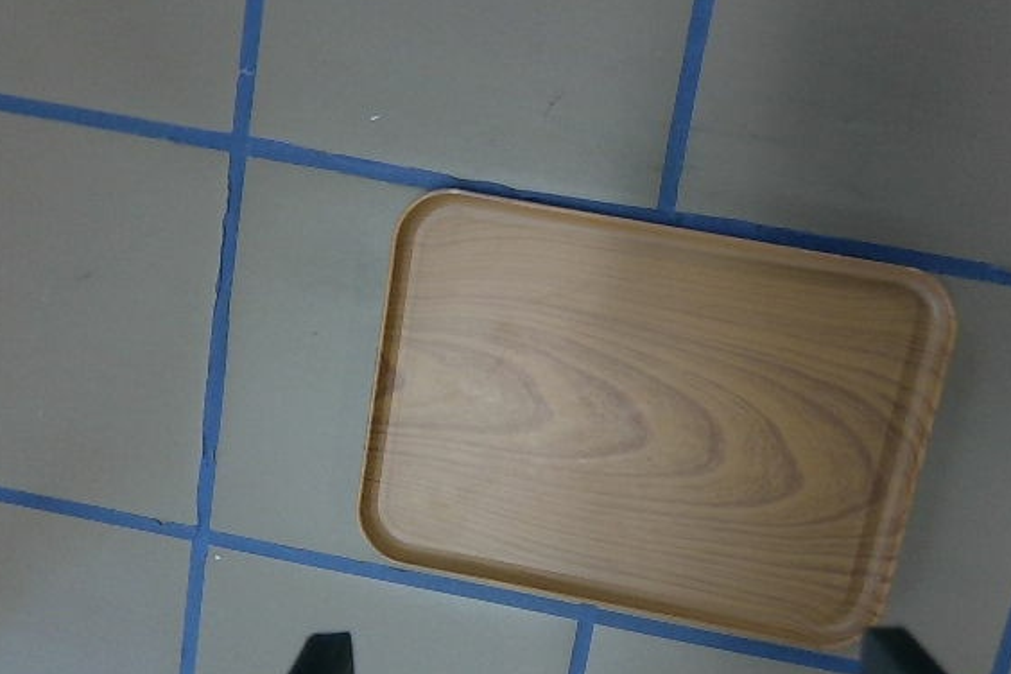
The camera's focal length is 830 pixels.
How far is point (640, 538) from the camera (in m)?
0.485
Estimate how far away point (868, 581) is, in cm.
47.5
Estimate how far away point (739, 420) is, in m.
0.467
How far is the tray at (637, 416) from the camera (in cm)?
46.8
